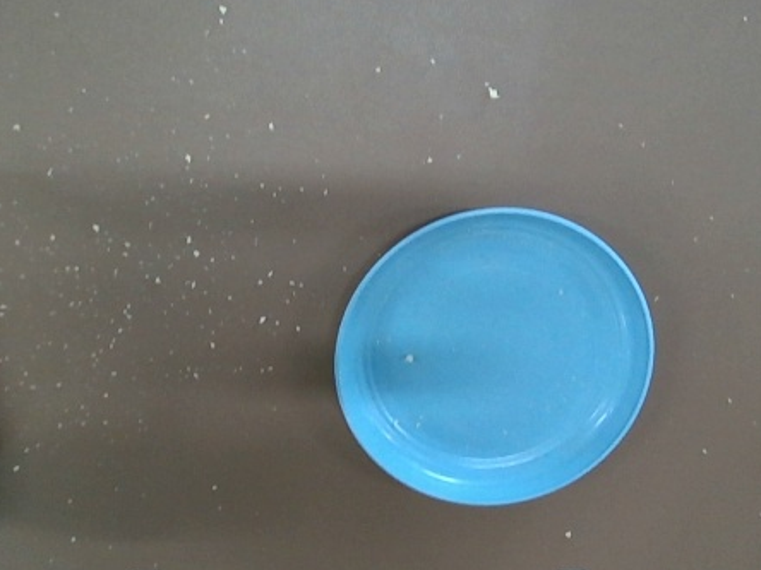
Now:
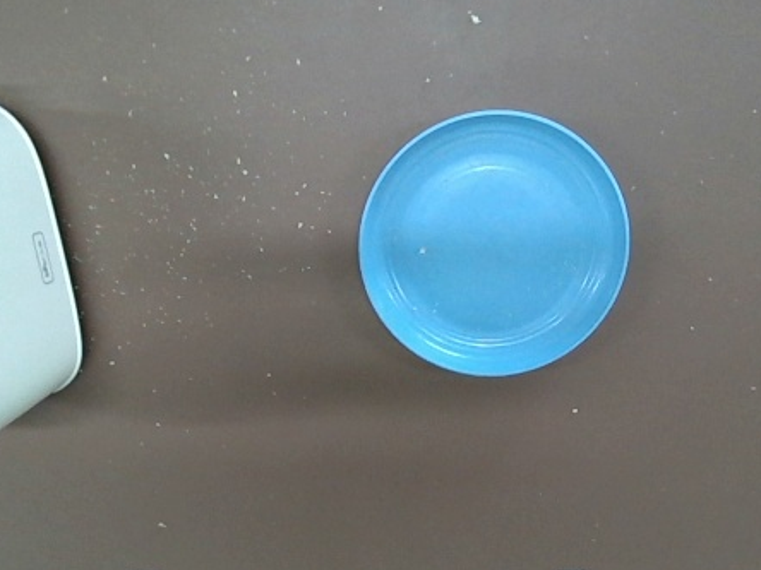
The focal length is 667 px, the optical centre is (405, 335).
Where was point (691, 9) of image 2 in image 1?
[742, 102]
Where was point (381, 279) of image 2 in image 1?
[358, 388]
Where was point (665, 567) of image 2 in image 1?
out of view
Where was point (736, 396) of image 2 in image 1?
[743, 522]
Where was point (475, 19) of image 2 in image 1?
[493, 93]
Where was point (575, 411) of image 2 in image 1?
[568, 535]
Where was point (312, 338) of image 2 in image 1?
[270, 448]
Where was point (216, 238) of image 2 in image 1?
[156, 329]
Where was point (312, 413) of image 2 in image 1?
[265, 531]
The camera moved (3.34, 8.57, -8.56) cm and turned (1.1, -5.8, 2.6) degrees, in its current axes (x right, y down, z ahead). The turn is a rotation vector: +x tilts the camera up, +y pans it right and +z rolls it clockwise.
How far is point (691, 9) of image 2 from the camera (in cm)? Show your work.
In image 1: (742, 102)
Lens distortion: small
With the camera's turn undone = (742, 102) rotated by (-1.1, 5.8, -2.6) degrees = (817, 86)
Shift in x = 817 − 691 = 126 px
Pixels from centre = 817 − 405 = 412 px
Depth = (focal length × move right − pixels from centre × move ahead) / shift = (667 × 3.34 − 412 × (-8.56)) / 126 = (2227.78 − (-3526.72)) / 126 = 5754.5 / 126 = 45.7 cm
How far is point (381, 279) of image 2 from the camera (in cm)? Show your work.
In image 1: (358, 388)
Lens distortion: small
With the camera's turn undone = (358, 388) rotated by (-1.1, 5.8, -2.6) degrees = (428, 401)
Shift in y = 401 − 279 = 122 px
Pixels from centre = 401 − 335 = 66 px
Depth = (focal length × move down − pixels from centre × move ahead) / shift = (667 × 8.57 − 66 × (-8.56)) / 122 = (5716.19 − (-564.96)) / 122 = 6281.15 / 122 = 51.5 cm
